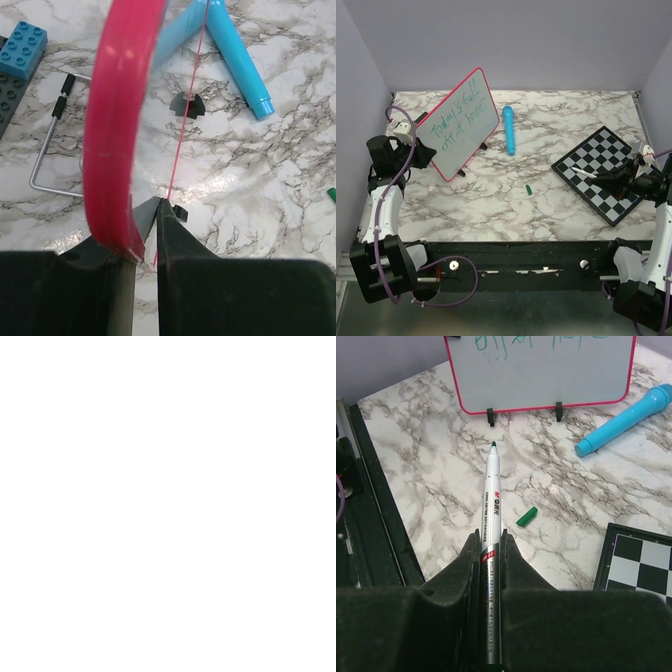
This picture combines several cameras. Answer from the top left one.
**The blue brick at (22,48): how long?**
Approx. 6.4 centimeters.

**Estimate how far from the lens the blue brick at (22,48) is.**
Approx. 30.2 centimeters.

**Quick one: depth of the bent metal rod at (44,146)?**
Approx. 30.6 centimeters.

